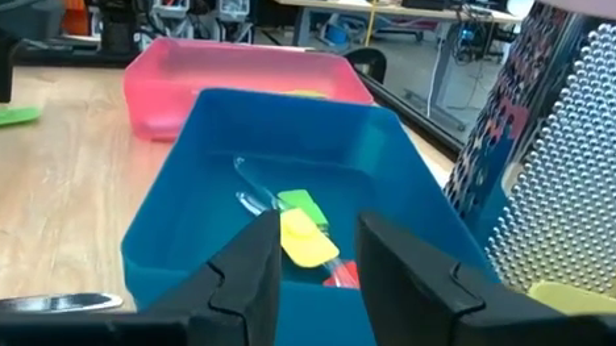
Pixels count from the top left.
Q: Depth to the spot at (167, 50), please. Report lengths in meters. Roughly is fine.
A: 0.55 meters.
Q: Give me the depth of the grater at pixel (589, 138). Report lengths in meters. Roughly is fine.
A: 0.23 meters.
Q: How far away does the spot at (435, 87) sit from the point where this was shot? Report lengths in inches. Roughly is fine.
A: 120 inches.
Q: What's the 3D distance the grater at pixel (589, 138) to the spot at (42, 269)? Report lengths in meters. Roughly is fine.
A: 0.32 meters.
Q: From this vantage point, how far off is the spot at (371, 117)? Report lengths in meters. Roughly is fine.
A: 0.42 meters.
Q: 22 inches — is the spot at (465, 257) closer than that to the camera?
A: Yes.
